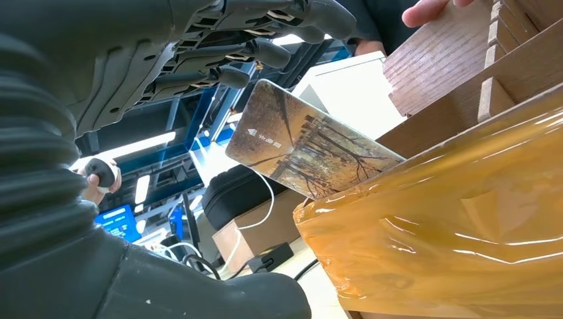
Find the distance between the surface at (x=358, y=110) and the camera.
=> 46.2 centimeters.
